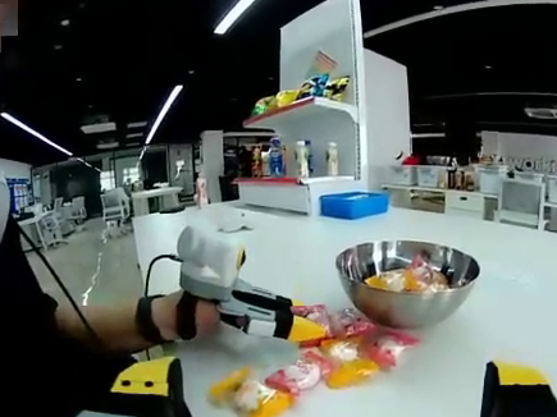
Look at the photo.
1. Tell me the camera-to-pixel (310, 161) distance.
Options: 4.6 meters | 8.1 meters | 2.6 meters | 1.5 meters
1.5 meters
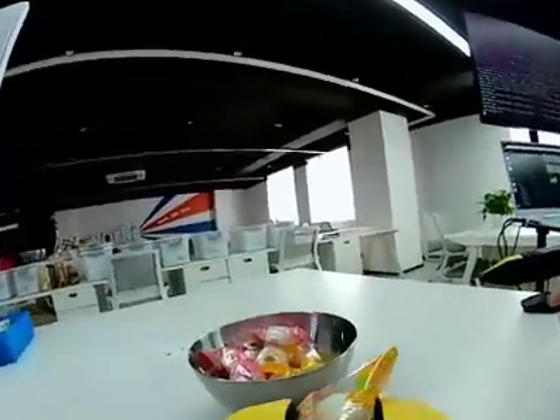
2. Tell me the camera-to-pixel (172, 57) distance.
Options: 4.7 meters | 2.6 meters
2.6 meters
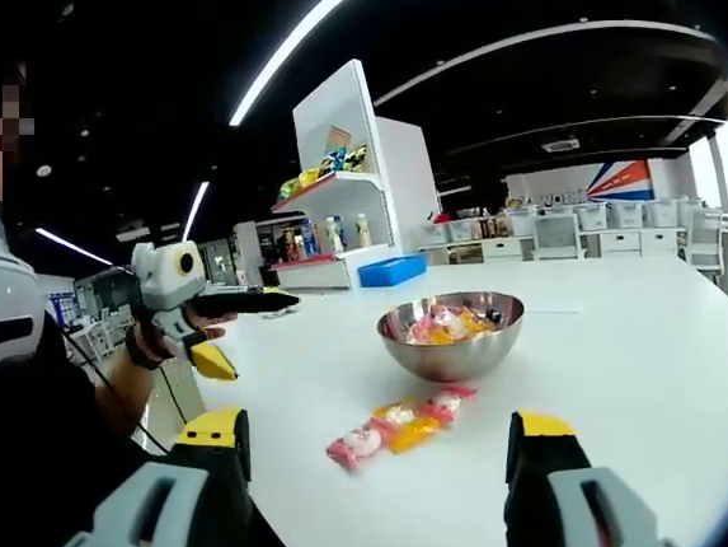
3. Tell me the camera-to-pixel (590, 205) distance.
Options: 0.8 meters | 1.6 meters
1.6 meters
